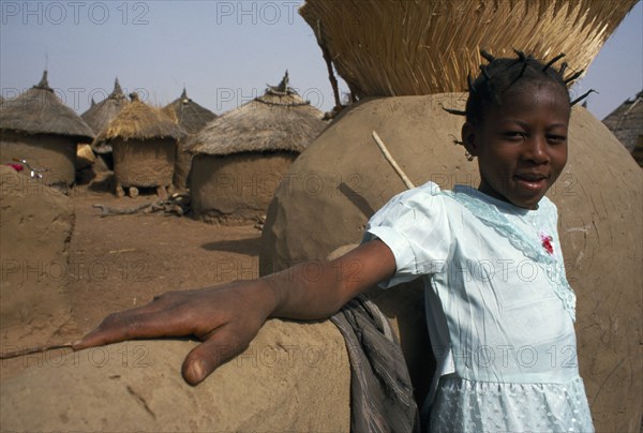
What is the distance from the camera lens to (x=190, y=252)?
8406 millimetres

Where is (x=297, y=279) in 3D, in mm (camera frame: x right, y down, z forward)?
(-53, 138, 1148)

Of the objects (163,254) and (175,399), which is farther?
(163,254)

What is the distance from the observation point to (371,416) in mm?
1212

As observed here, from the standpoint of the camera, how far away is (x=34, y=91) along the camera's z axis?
15.5m

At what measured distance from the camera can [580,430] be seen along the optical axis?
1.29 metres

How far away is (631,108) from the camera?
14.0 m

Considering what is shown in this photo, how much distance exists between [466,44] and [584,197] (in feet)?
2.56

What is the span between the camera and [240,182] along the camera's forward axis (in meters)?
11.6

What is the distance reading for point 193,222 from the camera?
11922mm

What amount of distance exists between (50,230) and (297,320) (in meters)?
3.79

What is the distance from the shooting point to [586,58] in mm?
2320

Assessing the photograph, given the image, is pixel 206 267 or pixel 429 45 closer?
pixel 429 45

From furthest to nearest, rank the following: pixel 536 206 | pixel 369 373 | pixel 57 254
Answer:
pixel 57 254 > pixel 536 206 > pixel 369 373

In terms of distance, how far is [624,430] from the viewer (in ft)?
6.57

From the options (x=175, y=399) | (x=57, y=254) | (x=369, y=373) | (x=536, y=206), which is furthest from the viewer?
(x=57, y=254)

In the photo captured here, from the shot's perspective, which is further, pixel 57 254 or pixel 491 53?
pixel 57 254

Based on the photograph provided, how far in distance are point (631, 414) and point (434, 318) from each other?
47.4 inches

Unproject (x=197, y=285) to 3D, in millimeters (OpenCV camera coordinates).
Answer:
(-1486, 830, 6266)

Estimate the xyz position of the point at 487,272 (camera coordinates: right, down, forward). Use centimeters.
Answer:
(41, 14, 130)

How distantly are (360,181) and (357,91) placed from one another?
721 millimetres

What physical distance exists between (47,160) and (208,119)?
723 centimetres

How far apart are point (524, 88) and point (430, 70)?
97cm
